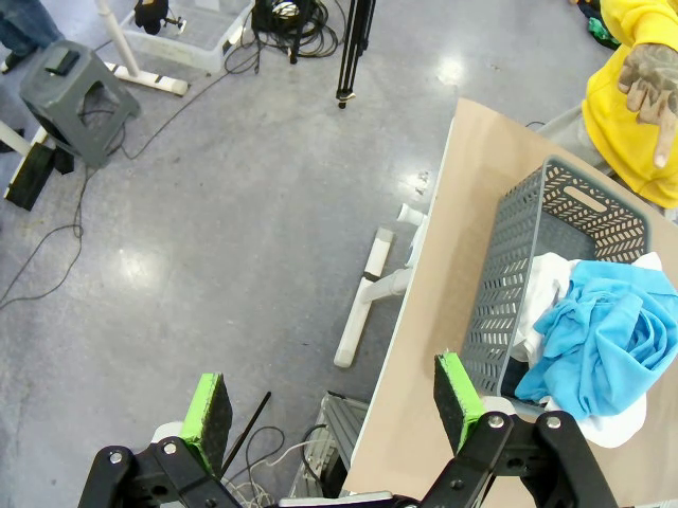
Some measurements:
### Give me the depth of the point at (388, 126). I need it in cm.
150 cm

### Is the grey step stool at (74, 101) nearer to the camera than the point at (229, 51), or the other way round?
The grey step stool at (74, 101)

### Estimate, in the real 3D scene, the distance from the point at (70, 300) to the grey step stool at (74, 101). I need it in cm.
74 cm

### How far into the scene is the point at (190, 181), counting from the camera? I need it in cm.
136 cm

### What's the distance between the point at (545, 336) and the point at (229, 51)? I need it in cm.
160 cm

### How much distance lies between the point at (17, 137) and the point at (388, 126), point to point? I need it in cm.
157 cm

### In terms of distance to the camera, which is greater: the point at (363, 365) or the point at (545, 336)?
The point at (363, 365)

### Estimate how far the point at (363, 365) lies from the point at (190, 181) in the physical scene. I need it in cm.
94 cm

